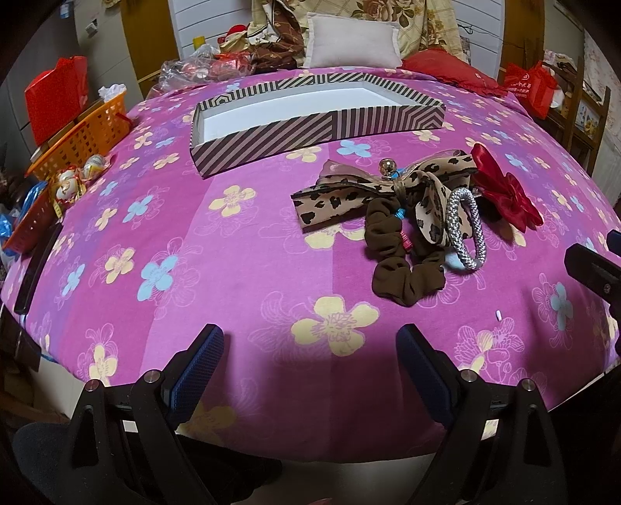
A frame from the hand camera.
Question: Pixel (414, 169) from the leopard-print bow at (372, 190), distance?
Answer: Best guess: 3.5 centimetres.

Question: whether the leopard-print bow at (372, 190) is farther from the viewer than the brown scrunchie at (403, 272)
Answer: yes

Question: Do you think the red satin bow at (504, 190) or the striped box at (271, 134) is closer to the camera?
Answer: Looks like the red satin bow.

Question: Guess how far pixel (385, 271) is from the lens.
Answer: The depth is 13.0 centimetres.

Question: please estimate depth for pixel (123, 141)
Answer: The camera is 39.3 centimetres from pixel (123, 141).

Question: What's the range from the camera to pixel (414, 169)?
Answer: The camera is 14.4 centimetres from pixel (414, 169).

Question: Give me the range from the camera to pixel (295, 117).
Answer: Approximately 20.3 centimetres.

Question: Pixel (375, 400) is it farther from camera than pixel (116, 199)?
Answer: no

